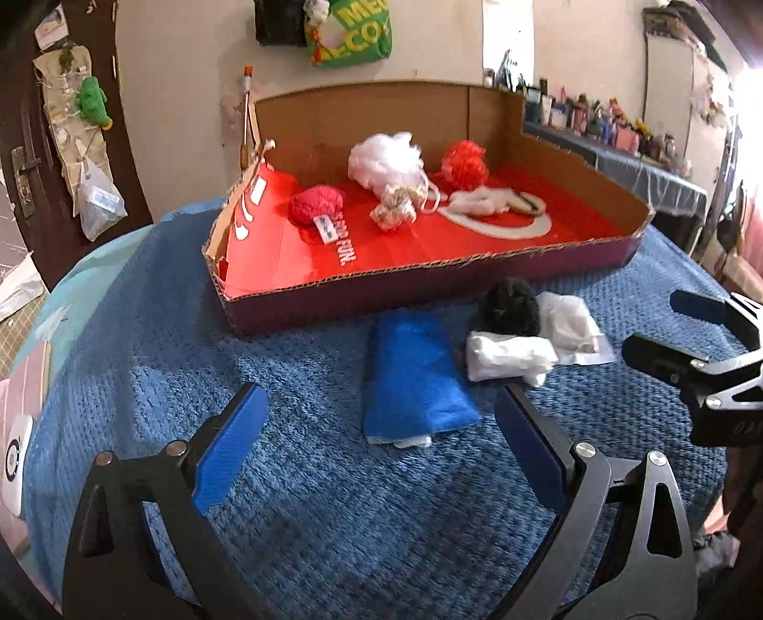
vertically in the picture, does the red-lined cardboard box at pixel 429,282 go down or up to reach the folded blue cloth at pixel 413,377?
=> Down.
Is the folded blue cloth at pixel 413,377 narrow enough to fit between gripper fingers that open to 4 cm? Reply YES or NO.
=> NO.
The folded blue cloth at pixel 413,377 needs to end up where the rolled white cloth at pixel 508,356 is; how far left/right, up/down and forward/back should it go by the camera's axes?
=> 5.0 cm right, 0.9 cm up, 0.1 cm forward.
